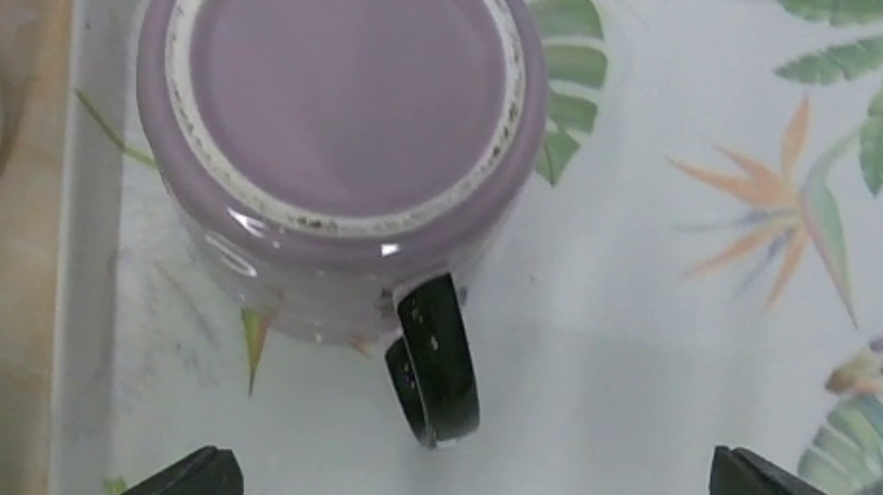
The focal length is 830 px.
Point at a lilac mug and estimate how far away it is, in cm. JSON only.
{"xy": [336, 94], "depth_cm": 16.4}
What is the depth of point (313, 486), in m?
0.241
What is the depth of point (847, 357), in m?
0.276
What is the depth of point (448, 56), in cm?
16.7
